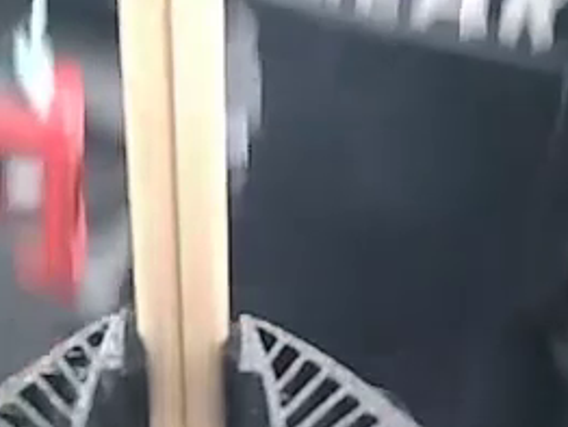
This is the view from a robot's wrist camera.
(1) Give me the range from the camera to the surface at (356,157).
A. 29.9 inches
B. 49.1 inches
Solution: A.
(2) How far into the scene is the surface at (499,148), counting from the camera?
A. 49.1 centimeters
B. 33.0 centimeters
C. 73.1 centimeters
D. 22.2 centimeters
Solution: C.
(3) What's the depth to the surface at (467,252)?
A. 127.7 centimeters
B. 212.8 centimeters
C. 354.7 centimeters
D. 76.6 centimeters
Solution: D.
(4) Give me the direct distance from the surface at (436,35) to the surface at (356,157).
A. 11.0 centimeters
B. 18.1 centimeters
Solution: A.
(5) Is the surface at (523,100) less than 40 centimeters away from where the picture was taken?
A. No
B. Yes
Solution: A.
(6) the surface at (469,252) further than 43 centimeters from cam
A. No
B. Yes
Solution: B.
